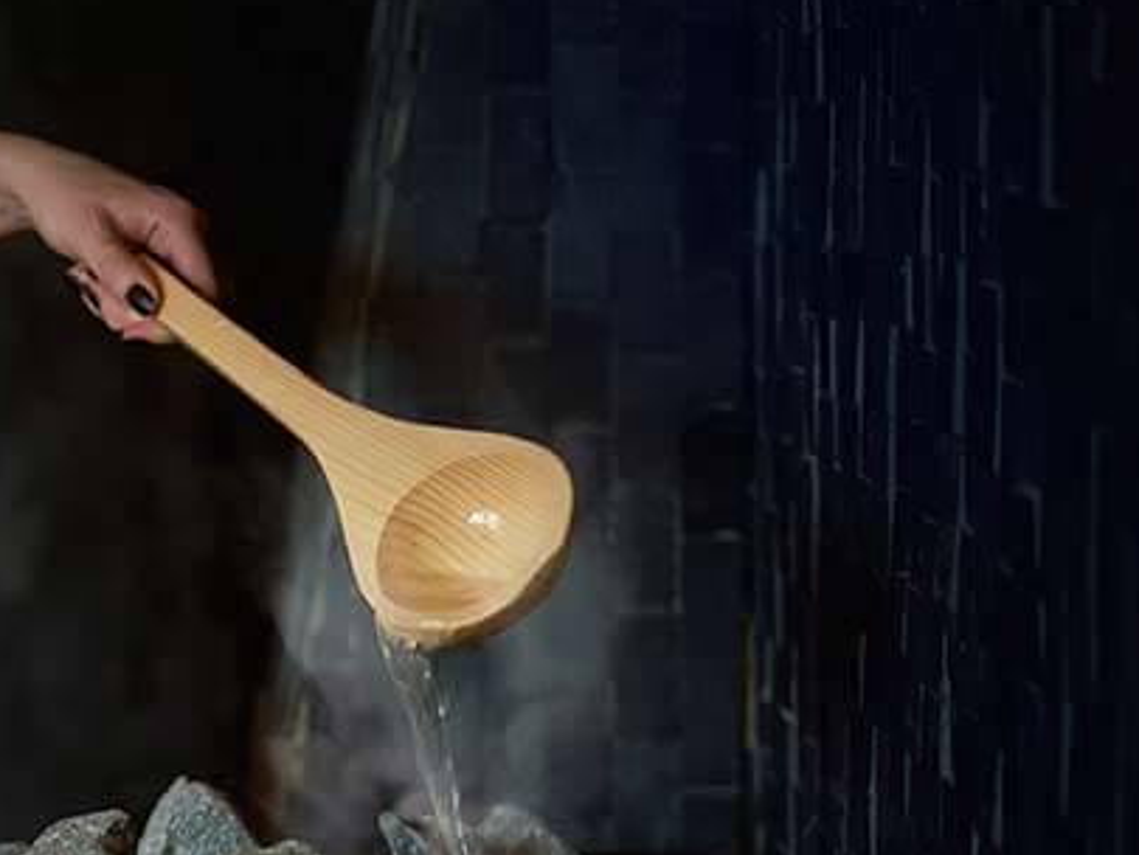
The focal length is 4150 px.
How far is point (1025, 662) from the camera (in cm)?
159.5
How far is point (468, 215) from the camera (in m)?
2.12
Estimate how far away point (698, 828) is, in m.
2.10
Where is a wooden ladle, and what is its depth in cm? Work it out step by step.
Pixel: (403, 490)
Edge pixels: (150, 265), (538, 597)
Apparent size = √((538 - 150)² + (597 - 265)²) = 511 px
True size ≈ 22.6 cm
Distance from the camera = focal length × true size / apparent size = 4150 × 22.6 / 511 = 183.5 cm
